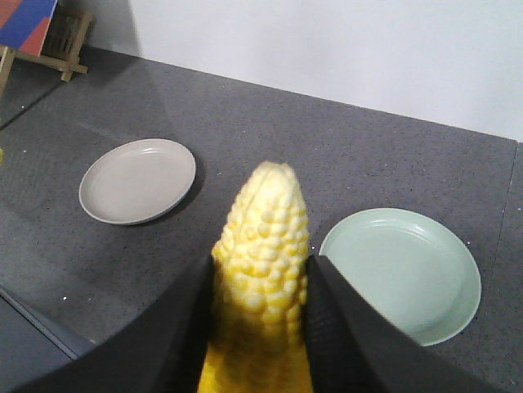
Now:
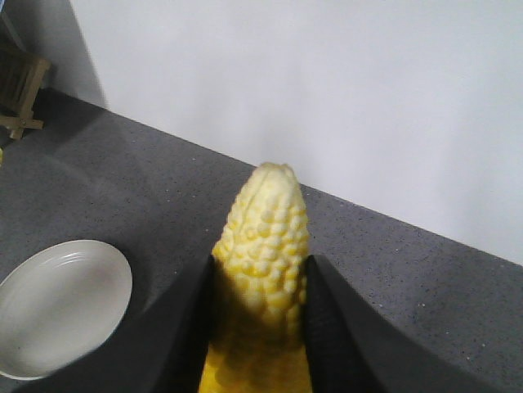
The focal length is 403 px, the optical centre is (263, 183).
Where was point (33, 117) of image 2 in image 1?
[79, 63]
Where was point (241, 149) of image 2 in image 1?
[263, 75]
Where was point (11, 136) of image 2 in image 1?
[62, 78]
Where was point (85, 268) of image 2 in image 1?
[149, 163]
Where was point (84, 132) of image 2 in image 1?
[125, 73]
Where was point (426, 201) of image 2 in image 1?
[415, 96]
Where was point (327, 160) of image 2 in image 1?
[336, 72]
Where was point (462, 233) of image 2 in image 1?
[443, 120]
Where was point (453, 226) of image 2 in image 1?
[436, 115]
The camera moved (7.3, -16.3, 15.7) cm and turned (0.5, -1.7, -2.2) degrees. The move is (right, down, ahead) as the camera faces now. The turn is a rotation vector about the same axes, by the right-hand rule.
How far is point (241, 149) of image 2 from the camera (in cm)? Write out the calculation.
In image 1: (263, 75)
Lens distortion: small
Without the rotation = (263, 75) rotated by (-0.5, 1.7, 2.2) degrees = (279, 79)
Disparity in y = 79 - 149 = -70 px
Pixels from centre = 79 - 183 = -104 px
Depth = (focal length × move down - pixels from centre × move ahead) / disparity = (403 × (-16.3) - (-104) × 15.7) / (-70) = (-6568.9 - (-1632.8)) / (-70) = -4936.1 / (-70) = 70.5 cm
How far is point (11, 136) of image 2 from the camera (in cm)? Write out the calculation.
In image 1: (62, 78)
Lens distortion: small
Without the rotation = (62, 78) rotated by (-0.5, 1.7, 2.2) degrees = (81, 76)
Disparity in x = 81 - 11 = 70 px
Pixels from centre = 81 - 263 = -182 px
Depth = (focal length × move right - pixels from centre × move ahead) / disparity = (403 × 7.3 - (-182) × 15.7) / 70 = (2941.9 - (-2857.4)) / 70 = 5799.3 / 70 = 82.8 cm
